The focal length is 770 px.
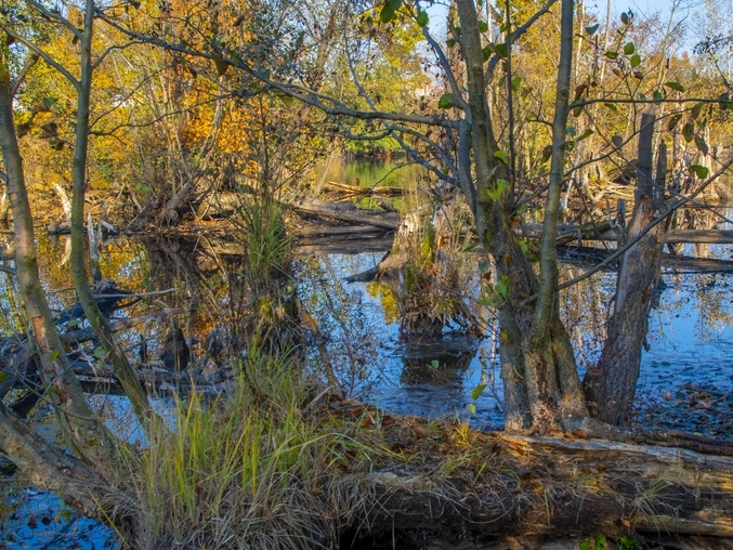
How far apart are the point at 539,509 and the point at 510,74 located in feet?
7.25

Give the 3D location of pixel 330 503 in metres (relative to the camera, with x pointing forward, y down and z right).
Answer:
(3.67, 1.09, -0.17)

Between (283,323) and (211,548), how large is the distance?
183 inches

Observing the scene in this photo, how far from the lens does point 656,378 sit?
688 centimetres

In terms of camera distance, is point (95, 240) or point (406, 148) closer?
point (406, 148)

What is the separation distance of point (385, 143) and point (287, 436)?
2616cm

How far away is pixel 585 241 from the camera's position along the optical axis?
530 inches

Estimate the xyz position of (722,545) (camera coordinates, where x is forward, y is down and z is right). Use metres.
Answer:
(3.61, 1.28, 1.69)

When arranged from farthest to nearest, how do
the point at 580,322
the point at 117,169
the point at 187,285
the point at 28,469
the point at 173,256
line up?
1. the point at 117,169
2. the point at 173,256
3. the point at 187,285
4. the point at 580,322
5. the point at 28,469

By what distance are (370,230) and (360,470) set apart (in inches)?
588

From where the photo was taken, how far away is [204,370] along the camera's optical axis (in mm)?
6184

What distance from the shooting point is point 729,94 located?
153 inches

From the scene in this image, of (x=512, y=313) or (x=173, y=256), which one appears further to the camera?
(x=173, y=256)

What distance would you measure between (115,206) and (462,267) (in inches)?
465

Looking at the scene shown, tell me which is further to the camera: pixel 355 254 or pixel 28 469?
pixel 355 254

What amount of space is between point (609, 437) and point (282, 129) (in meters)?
7.22

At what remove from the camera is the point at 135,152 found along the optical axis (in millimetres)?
15842

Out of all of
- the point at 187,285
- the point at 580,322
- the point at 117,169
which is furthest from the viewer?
the point at 117,169

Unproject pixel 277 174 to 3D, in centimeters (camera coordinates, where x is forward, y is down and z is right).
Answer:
(989, -129, -113)

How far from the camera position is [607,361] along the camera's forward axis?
500cm

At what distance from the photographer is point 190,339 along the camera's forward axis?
821cm

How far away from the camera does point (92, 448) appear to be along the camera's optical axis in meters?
3.97

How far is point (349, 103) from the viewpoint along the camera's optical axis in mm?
4957
